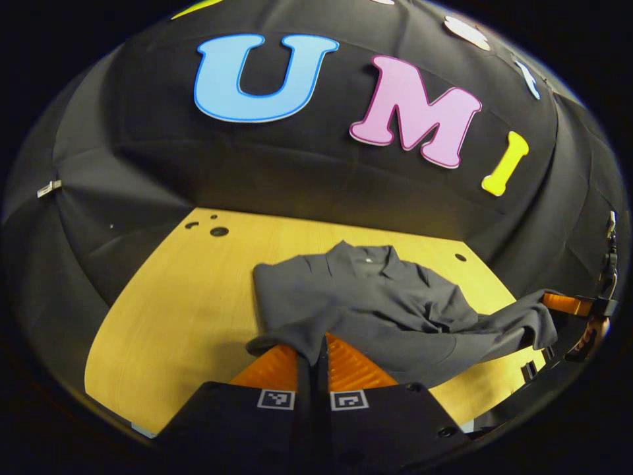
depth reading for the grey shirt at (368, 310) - 35.6 cm
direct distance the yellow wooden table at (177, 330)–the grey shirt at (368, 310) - 34.2 cm
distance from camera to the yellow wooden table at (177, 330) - 26.4 cm
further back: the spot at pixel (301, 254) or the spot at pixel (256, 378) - the spot at pixel (301, 254)
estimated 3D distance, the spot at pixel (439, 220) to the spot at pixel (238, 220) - 69.7 cm
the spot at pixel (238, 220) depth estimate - 62.2 cm
